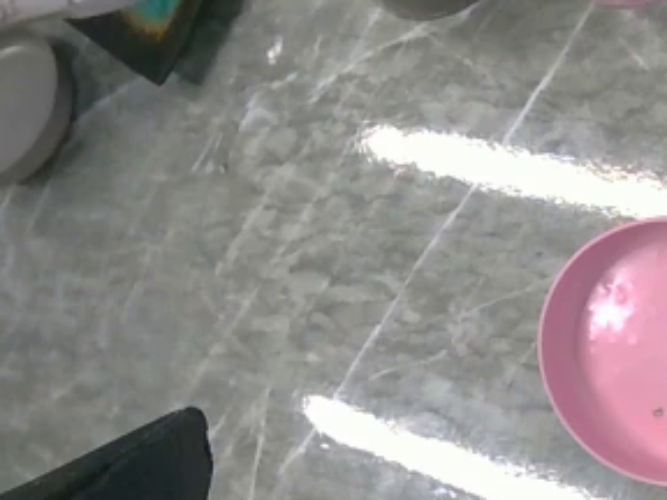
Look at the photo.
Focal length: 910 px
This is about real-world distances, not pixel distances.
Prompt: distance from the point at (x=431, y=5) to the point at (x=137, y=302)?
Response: It's about 9.8 in.

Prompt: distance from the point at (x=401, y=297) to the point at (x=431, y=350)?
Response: It's about 1.3 in.

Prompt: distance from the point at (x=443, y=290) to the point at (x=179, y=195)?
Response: It's about 7.3 in.

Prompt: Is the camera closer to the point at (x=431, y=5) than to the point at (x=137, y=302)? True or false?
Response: True.

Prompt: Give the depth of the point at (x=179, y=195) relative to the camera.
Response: Somewhere near 22.0 in.

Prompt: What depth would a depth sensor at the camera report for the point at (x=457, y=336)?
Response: 17.4 in from the camera.

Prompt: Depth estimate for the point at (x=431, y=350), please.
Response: It's roughly 17.6 in from the lens.

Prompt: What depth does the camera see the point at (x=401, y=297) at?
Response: Approximately 18.2 in.

